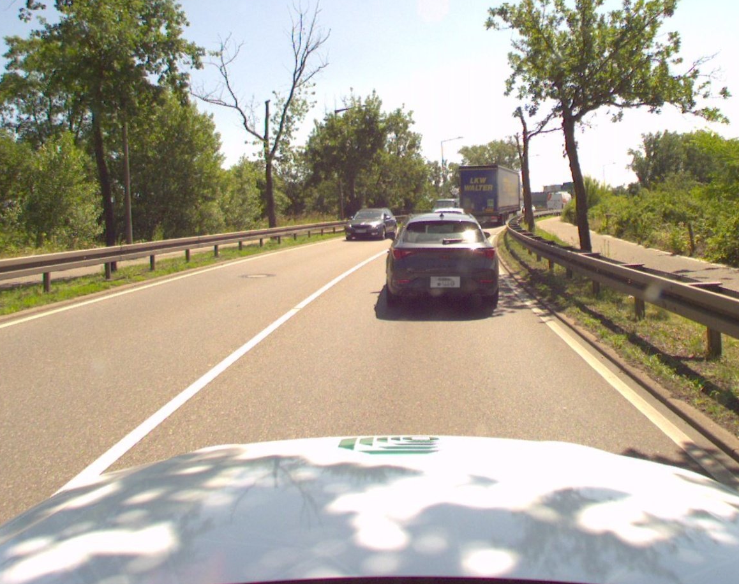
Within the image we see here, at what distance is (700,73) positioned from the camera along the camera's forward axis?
1251cm

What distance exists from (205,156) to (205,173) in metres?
0.88

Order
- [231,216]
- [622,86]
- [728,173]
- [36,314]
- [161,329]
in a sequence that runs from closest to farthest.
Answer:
[161,329]
[36,314]
[622,86]
[728,173]
[231,216]

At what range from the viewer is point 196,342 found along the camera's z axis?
7.23 meters

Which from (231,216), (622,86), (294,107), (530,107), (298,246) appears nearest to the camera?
(622,86)

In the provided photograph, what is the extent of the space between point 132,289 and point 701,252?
12602 millimetres

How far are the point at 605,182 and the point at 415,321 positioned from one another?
95.2ft

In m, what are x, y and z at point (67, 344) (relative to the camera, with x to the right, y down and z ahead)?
(-3.45, 0.56, 7.29)

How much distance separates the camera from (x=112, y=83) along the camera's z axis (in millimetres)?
15110

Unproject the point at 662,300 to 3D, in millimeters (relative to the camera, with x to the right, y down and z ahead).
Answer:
(2831, 63, 5999)

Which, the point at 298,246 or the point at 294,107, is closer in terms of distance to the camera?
the point at 298,246

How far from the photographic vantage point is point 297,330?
787 cm

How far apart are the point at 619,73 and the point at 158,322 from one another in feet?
34.1

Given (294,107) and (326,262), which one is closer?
(326,262)

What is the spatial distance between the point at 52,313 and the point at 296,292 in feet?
12.9

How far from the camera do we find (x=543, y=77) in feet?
42.0

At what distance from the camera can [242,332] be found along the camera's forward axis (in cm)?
775

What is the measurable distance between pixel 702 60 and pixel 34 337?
12.5 meters

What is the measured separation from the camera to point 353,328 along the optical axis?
801 centimetres

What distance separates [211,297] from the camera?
35.7 ft

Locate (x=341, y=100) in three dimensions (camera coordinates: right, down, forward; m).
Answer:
(-1.79, -11.69, 37.08)

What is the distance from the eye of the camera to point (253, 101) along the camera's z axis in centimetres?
2498

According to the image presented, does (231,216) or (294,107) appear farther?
(231,216)
